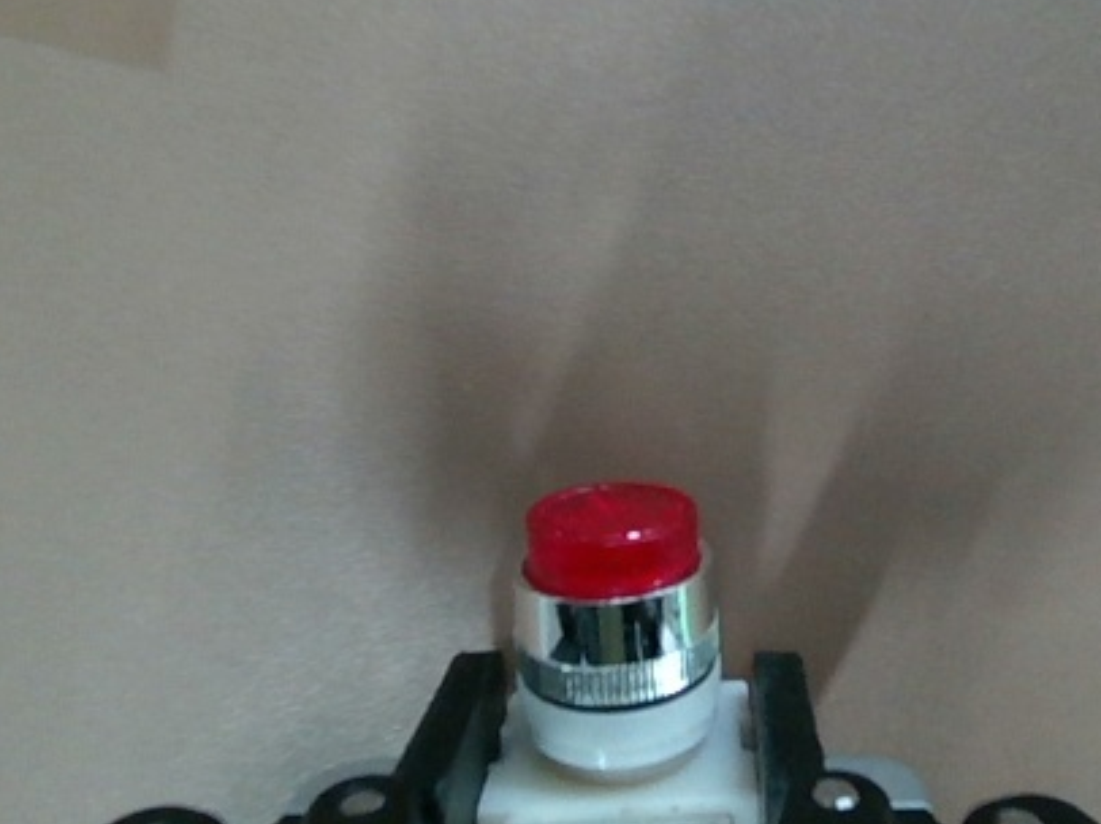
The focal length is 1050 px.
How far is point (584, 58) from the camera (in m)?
0.149
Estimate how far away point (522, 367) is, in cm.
15.6
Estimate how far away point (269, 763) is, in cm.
16.6
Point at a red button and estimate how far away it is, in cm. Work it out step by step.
Position in the image: (614, 589)
Edge pixels: (527, 542), (701, 542)
Size in pixels = 701 − 527 = 174 px
Real size ≈ 2.3 cm
Depth = focal length × real size ÷ size in pixels = 1050 × 2.3 ÷ 174 = 13.9 cm
